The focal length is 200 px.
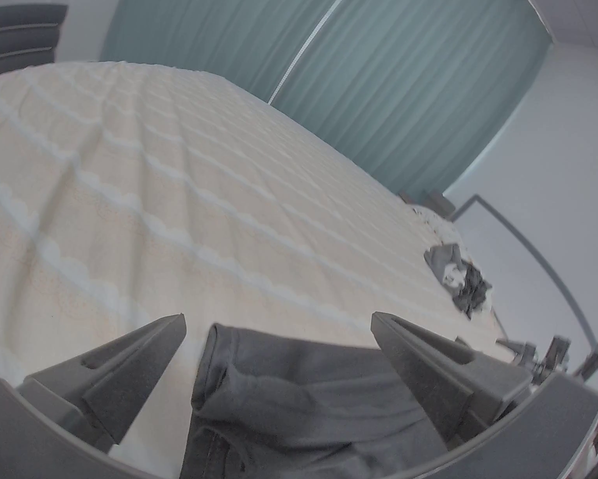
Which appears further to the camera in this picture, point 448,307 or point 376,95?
point 376,95

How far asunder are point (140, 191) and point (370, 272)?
0.345m

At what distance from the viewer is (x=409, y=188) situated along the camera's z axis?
1721 millimetres

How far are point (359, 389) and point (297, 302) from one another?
0.105m

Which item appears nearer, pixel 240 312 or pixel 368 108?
pixel 240 312

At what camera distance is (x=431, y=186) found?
171.8 cm

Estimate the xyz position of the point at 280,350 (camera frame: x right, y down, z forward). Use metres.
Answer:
(-0.013, 0.088, 0.151)

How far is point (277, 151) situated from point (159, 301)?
0.433 metres

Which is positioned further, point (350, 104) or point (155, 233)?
point (350, 104)

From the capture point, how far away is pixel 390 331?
7.9cm

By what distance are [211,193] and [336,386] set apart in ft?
0.785

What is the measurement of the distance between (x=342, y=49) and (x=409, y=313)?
5.065ft

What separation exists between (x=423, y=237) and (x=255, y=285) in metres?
0.937

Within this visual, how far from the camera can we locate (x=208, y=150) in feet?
0.929

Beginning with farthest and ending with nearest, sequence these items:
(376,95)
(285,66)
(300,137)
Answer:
(376,95) → (285,66) → (300,137)

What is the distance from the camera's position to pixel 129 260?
120 mm

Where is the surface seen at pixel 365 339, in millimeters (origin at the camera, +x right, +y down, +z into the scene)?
(79, 118, 227)

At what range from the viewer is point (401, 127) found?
53.94 inches

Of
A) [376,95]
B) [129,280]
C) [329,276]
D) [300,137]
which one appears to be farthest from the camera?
[376,95]

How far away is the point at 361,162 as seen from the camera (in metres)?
1.544

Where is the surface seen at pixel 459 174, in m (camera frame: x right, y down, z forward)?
(1.561, -0.578, 1.622)

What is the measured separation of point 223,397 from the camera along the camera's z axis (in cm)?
10.4

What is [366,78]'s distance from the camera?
3.726 ft
